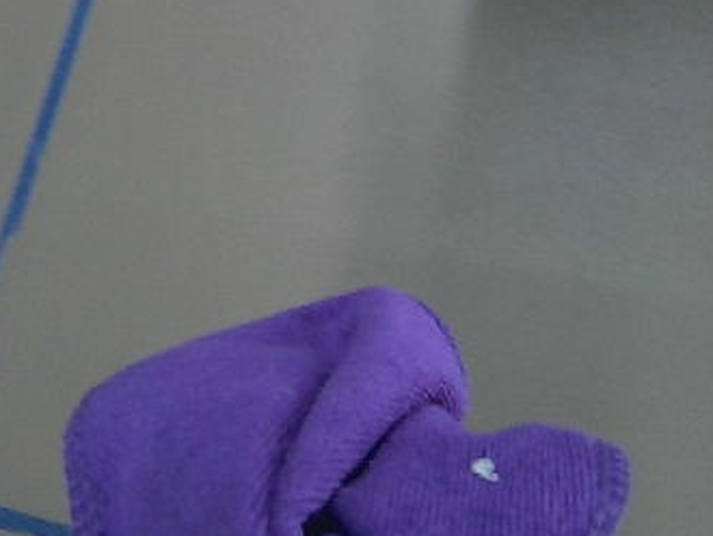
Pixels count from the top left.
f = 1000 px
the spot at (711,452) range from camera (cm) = 43
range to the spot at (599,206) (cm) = 46
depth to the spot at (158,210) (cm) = 50
